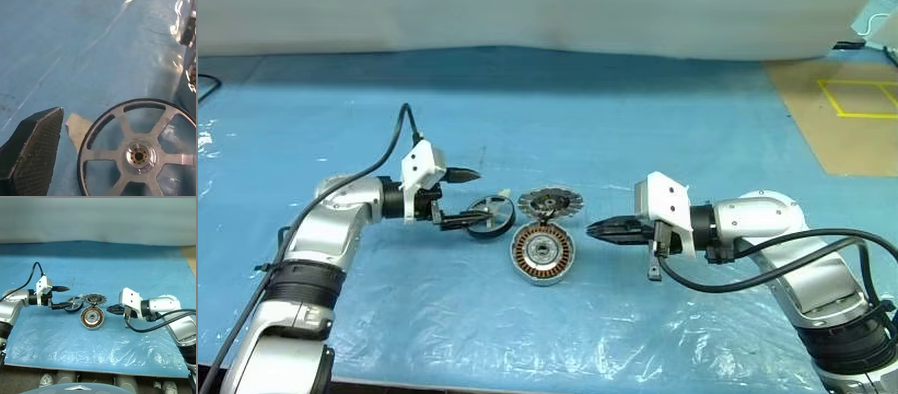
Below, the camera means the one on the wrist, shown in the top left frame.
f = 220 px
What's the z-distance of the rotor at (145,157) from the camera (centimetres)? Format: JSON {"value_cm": 12.5}
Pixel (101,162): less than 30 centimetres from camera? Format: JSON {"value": true}
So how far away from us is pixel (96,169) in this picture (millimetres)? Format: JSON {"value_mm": 152}
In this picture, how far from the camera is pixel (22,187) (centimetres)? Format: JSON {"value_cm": 6.5}
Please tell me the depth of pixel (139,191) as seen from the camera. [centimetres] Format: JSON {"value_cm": 14.1}
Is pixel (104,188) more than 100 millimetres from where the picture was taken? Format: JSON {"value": true}
